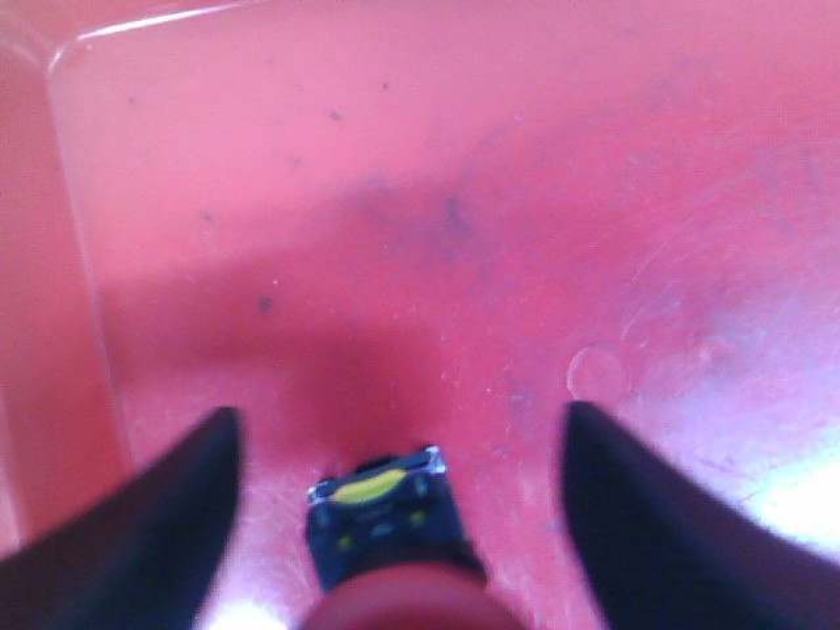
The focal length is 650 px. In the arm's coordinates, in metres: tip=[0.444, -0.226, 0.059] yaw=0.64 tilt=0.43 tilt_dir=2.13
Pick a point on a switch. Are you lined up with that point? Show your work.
Switch: at (389, 519)
Spot straight below the gripper: (397, 412)
Gap right in the image ~ -0.003 m
Gap up in the image ~ -0.023 m
Image right, in the arm's axes = (cos(yaw), sin(yaw)) = (cos(0.64), sin(0.64)) = (0.802, 0.597)
Image up, in the arm's axes = (-sin(yaw), cos(yaw)) = (-0.597, 0.802)
Move = gap right * image right + gap up * image up = -0.003 * (0.802, 0.597) + (-0.023) * (-0.597, 0.802) = (0.011, -0.020) m
Goal = tip + move = (0.444, -0.226) + (0.011, -0.020) = (0.455, -0.246) m
Length of the move = sqrt(0.011**2 + (-0.020)**2) = 0.023 m
Lined up (within 0.02 m)? 0.023 >= 0.02, so no
